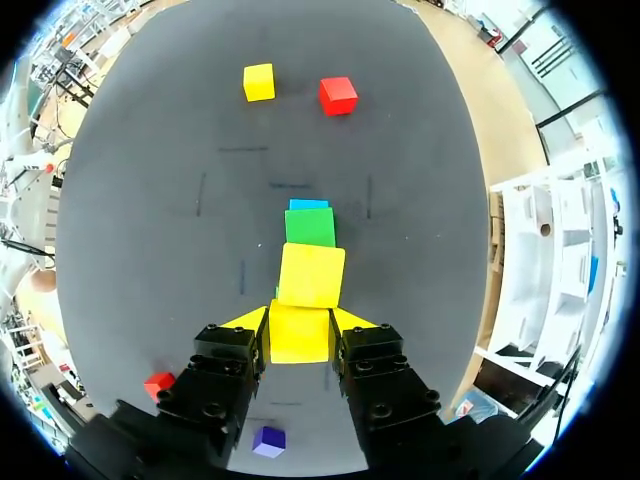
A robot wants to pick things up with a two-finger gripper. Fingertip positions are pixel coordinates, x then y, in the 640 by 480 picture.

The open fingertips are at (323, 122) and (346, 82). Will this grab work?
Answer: Yes

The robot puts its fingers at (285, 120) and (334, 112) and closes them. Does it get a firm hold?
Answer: No

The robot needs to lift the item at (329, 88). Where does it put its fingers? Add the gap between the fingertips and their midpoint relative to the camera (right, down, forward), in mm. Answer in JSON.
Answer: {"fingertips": [[303, 103], [364, 97]], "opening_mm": 70, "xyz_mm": [31, -143, 192]}

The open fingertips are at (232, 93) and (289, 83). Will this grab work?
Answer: Yes

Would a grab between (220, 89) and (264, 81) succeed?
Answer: No

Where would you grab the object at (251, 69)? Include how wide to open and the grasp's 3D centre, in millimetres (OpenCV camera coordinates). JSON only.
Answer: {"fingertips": [[237, 90], [284, 84]], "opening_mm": 52, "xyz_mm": [-50, -161, 188]}

